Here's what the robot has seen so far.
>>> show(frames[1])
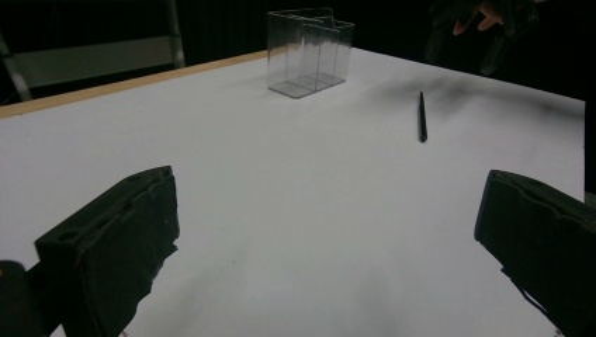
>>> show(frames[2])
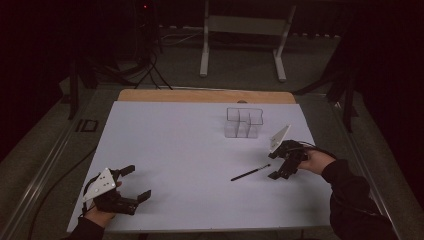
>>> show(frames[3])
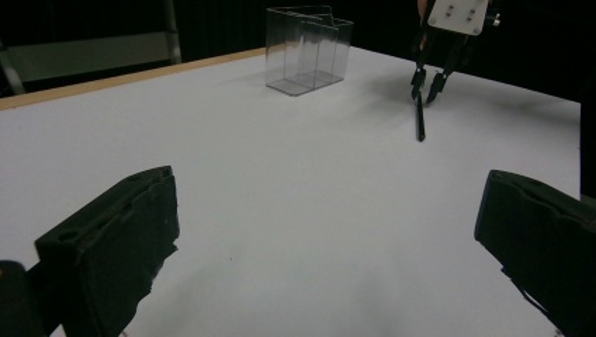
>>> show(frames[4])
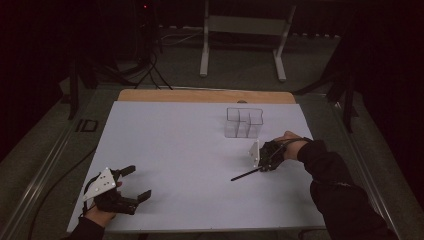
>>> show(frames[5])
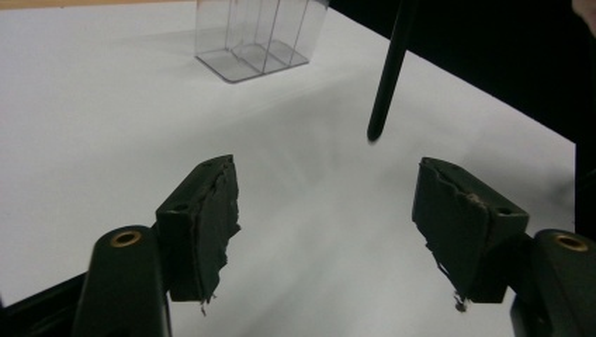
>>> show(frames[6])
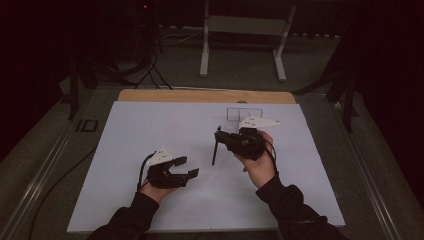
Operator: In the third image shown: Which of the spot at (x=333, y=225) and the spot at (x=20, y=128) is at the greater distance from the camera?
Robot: the spot at (x=20, y=128)
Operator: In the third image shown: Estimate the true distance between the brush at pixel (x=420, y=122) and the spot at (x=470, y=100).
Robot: 6.1 in
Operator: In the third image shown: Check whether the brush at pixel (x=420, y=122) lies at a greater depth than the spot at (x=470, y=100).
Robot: no
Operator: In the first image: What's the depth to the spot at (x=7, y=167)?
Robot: 10.1 in
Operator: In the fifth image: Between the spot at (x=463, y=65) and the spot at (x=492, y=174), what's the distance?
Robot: 15.7 in
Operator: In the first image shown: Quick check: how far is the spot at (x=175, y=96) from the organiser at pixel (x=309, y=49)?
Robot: 7.4 in
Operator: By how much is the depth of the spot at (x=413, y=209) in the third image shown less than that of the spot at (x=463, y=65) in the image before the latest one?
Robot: 14.5 in
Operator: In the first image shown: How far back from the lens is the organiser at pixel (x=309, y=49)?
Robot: 15.7 in
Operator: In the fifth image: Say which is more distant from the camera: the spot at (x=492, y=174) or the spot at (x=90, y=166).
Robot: the spot at (x=492, y=174)
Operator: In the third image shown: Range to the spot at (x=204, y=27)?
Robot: 74.7 in
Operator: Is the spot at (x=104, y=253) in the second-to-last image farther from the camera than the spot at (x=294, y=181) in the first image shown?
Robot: no
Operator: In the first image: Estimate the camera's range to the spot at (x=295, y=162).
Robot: 11.4 in
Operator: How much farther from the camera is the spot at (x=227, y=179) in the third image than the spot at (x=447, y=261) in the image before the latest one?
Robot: 6.8 in
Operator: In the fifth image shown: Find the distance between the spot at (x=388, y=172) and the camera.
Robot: 10.3 in
